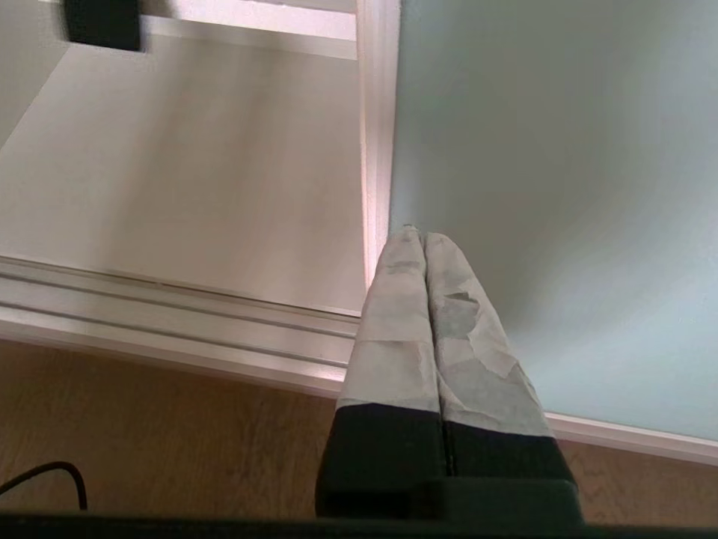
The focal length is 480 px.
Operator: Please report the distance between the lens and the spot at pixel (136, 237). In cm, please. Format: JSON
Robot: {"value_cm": 70.4}
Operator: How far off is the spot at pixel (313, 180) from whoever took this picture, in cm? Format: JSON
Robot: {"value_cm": 73.6}
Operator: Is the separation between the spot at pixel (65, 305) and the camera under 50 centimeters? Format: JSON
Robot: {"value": false}
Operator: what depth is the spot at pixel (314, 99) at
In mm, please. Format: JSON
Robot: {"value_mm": 810}
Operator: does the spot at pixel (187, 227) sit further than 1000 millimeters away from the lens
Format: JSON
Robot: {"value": false}
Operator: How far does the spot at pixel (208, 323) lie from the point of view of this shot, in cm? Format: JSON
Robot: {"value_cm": 65.5}
